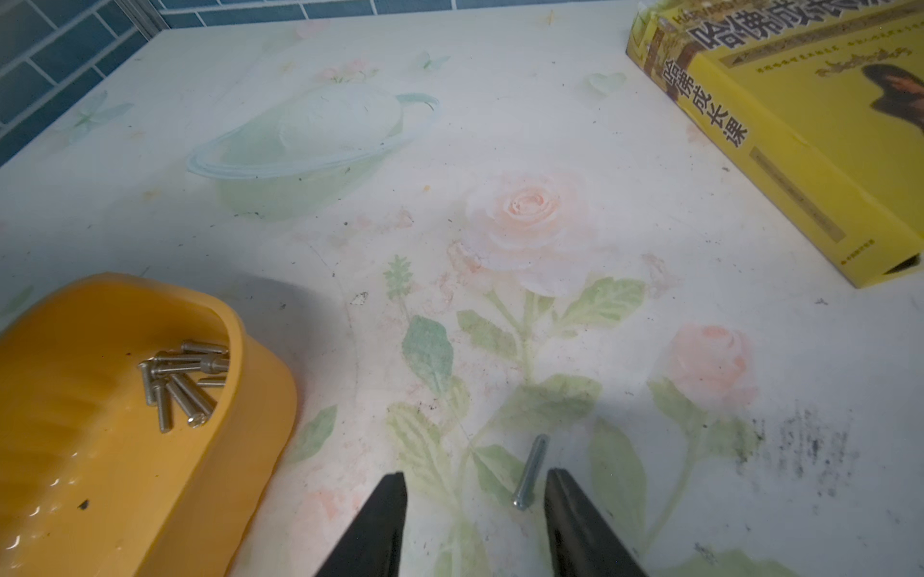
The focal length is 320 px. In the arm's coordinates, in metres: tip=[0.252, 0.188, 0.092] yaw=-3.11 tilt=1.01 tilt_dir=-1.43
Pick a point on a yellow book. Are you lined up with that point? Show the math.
Yellow book: pixel (794, 79)
Spot straight below the gripper: (496, 494)
Offset right in the picture ~ 0.215 m
Offset up in the picture ~ 0.229 m
Picture right, in the arm's axes = (cos(yaw), sin(yaw)) = (cos(-3.11), sin(-3.11)) = (-1.000, -0.032)
Picture up, in the arm's axes = (-sin(yaw), cos(yaw)) = (0.032, -1.000)
Move = offset right * picture right + offset up * picture up = 0.215 * (-1.000, -0.032) + 0.229 * (0.032, -1.000) = (-0.208, -0.236) m
Target = tip + move = (0.252, 0.188) + (-0.208, -0.236) = (0.044, -0.048) m
Length of the move = sqrt((-0.208)**2 + (-0.236)**2) = 0.315 m
Lined up (within 0.02 m)? 0.315 >= 0.02, so no
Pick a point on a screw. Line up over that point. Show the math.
Screw: pixel (531, 471)
Spot straight below the gripper: (496, 494)
Offset right in the picture ~ 0.018 m
Offset up in the picture ~ 0.010 m
Picture right, in the arm's axes = (cos(yaw), sin(yaw)) = (cos(-3.11), sin(-3.11)) = (-1.000, -0.032)
Picture up, in the arm's axes = (-sin(yaw), cos(yaw)) = (0.032, -1.000)
Move = offset right * picture right + offset up * picture up = 0.018 * (-1.000, -0.032) + 0.010 * (0.032, -1.000) = (-0.018, -0.011) m
Target = tip + move = (0.252, 0.188) + (-0.018, -0.011) = (0.234, 0.177) m
Length of the move = sqrt((-0.018)**2 + (-0.011)**2) = 0.021 m
Lined up before the move (within 0.02 m)? 0.021 >= 0.02, so no
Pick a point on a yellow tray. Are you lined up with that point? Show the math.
Yellow tray: pixel (123, 499)
Spot straight below the gripper: (496, 494)
Offset right in the picture ~ -0.223 m
Offset up in the picture ~ -0.003 m
Picture right, in the arm's axes = (cos(yaw), sin(yaw)) = (cos(-3.11), sin(-3.11)) = (-1.000, -0.032)
Picture up, in the arm's axes = (-sin(yaw), cos(yaw)) = (0.032, -1.000)
Move = offset right * picture right + offset up * picture up = -0.223 * (-1.000, -0.032) + (-0.003) * (0.032, -1.000) = (0.223, 0.010) m
Target = tip + move = (0.252, 0.188) + (0.223, 0.010) = (0.475, 0.198) m
Length of the move = sqrt(0.223**2 + 0.010**2) = 0.223 m
Lined up (within 0.02 m)? 0.223 >= 0.02, so no
